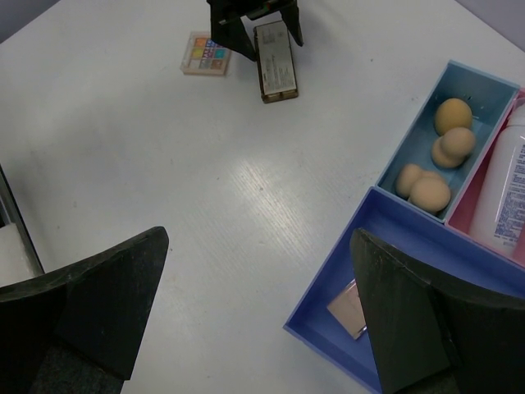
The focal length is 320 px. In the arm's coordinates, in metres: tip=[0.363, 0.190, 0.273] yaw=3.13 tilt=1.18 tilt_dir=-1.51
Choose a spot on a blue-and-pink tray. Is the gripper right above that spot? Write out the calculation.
Blue-and-pink tray: at (328, 279)
Going straight down, the gripper lands at: (301, 273)
Gap right in the picture: about 0.032 m
Gap up in the picture: about -0.008 m
Picture right, in the arm's axes = (cos(yaw), sin(yaw)) = (cos(3.13), sin(3.13)) = (-1.000, 0.012)
Picture up, in the arm's axes = (-sin(yaw), cos(yaw)) = (-0.012, -1.000)
Move = gap right * picture right + gap up * picture up = 0.032 * (-1.000, 0.012) + (-0.008) * (-0.012, -1.000) = (-0.032, 0.008) m
New position = tip + move = (0.363, 0.190) + (-0.032, 0.008) = (0.331, 0.198) m
Distance to move = sqrt((-0.032)^2 + 0.008^2) = 0.033 m
Lined up (within 0.02 m)? 0.033 >= 0.02, so no
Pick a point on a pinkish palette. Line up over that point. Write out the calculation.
Pinkish palette: at (349, 308)
Going straight down, the gripper lands at: (301, 273)
Gap right in the picture: about 0.053 m
Gap up in the picture: about -0.039 m
Picture right, in the arm's axes = (cos(yaw), sin(yaw)) = (cos(3.13), sin(3.13)) = (-1.000, 0.012)
Picture up, in the arm's axes = (-sin(yaw), cos(yaw)) = (-0.012, -1.000)
Move = gap right * picture right + gap up * picture up = 0.053 * (-1.000, 0.012) + (-0.039) * (-0.012, -1.000) = (-0.053, 0.040) m
New position = tip + move = (0.363, 0.190) + (-0.053, 0.040) = (0.310, 0.230) m
Distance to move = sqrt((-0.053)^2 + 0.040^2) = 0.066 m
Lined up already (within 0.02 m)? 0.066 >= 0.02, so no
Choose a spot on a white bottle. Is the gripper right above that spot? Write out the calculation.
White bottle: at (509, 185)
Going straight down, the gripper lands at: (301, 273)
Gap right in the picture: about 0.210 m
Gap up in the picture: about 0.075 m
Picture right, in the arm's axes = (cos(yaw), sin(yaw)) = (cos(3.13), sin(3.13)) = (-1.000, 0.012)
Picture up, in the arm's axes = (-sin(yaw), cos(yaw)) = (-0.012, -1.000)
Move = gap right * picture right + gap up * picture up = 0.210 * (-1.000, 0.012) + 0.075 * (-0.012, -1.000) = (-0.211, -0.072) m
New position = tip + move = (0.363, 0.190) + (-0.211, -0.072) = (0.152, 0.118) m
Distance to move = sqrt((-0.211)^2 + (-0.072)^2) = 0.223 m
Lined up (within 0.02 m)? 0.223 >= 0.02, so no
